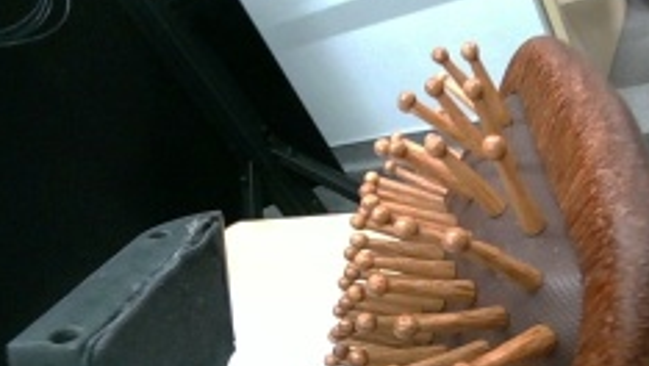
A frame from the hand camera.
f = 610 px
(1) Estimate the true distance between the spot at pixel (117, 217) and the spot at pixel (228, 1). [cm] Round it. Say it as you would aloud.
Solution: fifty-six centimetres
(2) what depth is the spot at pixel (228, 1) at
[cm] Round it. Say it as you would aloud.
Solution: one hundred thirty-four centimetres
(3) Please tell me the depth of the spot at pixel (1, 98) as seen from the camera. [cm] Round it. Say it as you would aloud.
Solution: one hundred thirty-three centimetres
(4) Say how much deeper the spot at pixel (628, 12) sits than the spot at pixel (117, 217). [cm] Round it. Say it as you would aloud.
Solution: twenty-three centimetres
